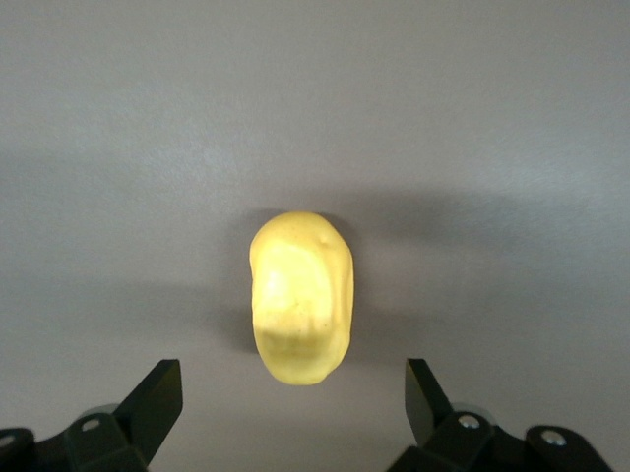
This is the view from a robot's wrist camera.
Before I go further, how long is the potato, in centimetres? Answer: The estimate for the length of the potato is 8.8 centimetres.
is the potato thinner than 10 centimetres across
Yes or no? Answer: yes
